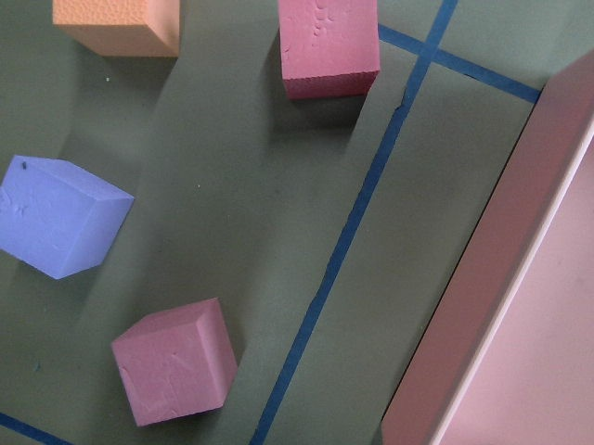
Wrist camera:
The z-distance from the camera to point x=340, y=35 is ten inches.
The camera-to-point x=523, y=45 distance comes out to twelve inches.
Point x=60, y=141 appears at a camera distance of thirteen inches.
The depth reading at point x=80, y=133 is thirteen inches.
